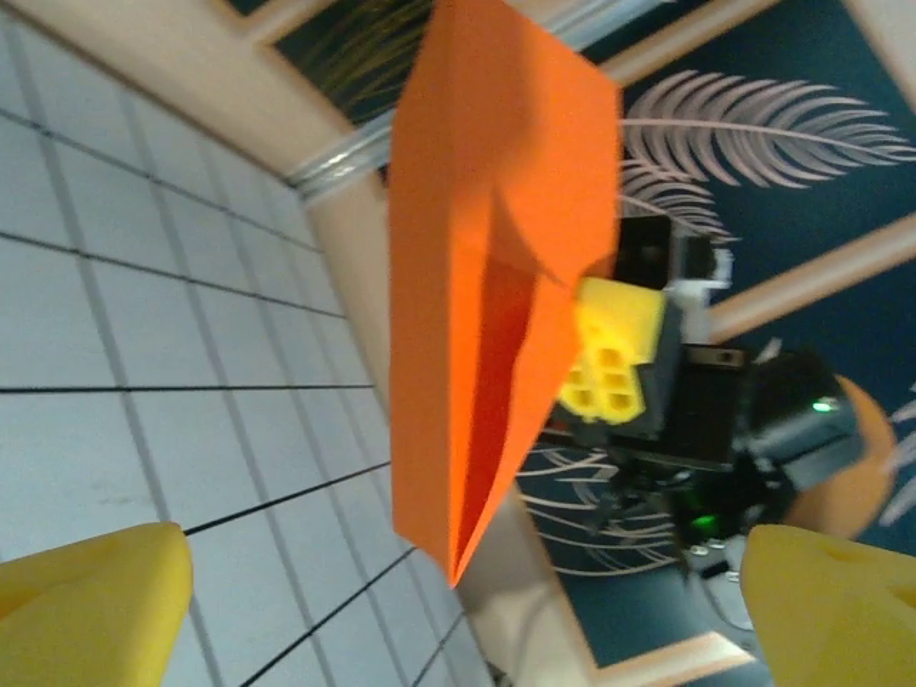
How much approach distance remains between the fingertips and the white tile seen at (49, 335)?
228 mm
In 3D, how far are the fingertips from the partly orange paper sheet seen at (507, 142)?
138 mm
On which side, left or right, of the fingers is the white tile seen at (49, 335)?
left
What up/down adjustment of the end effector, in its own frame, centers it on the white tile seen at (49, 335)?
down 68 mm
